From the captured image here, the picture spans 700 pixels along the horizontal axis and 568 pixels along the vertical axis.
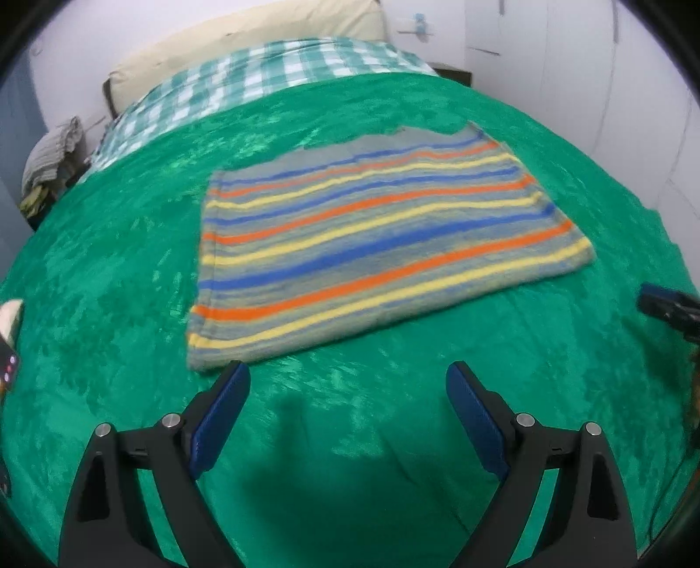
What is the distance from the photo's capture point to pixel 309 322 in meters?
0.19

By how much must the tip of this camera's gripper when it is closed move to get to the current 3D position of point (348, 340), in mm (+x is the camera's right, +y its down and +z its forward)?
(3, -1, 50)

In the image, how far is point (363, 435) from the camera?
0.14 meters

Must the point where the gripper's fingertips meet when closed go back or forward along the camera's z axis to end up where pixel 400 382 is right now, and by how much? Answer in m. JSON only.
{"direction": "forward", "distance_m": 0.029}

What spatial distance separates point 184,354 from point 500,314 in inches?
9.70

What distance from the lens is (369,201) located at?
0.26 m

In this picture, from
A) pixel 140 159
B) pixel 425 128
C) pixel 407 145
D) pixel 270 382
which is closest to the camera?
pixel 270 382

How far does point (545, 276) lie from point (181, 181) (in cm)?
50.9

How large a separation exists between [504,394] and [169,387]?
240 millimetres

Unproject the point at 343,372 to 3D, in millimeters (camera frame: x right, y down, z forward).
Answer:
(-1, 52, 167)

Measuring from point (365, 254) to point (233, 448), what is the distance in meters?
0.18

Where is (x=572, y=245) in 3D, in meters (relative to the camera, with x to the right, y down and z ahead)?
(0.235, -0.047, 0.204)

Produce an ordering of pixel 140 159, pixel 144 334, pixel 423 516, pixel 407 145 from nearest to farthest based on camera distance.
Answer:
pixel 423 516 < pixel 144 334 < pixel 407 145 < pixel 140 159

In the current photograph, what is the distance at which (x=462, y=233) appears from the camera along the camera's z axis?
22.6 cm

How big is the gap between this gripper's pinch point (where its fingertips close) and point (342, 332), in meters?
0.05

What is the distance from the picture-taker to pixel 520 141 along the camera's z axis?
33.9cm

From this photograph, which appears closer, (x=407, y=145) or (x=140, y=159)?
(x=407, y=145)

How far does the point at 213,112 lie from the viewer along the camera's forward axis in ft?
2.31

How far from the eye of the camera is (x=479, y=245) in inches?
8.55

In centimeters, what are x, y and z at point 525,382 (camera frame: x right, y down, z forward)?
(12.2, 6.3, 14.6)

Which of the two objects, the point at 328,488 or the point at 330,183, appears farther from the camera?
the point at 330,183

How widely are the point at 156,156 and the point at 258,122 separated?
0.29 metres

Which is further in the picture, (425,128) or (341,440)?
(425,128)

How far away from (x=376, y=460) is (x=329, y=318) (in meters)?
0.10

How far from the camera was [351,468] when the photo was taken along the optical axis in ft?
0.43

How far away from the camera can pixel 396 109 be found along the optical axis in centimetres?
44.2

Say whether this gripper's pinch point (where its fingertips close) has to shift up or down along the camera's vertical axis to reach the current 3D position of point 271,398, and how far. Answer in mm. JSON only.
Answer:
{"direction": "down", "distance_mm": 35}
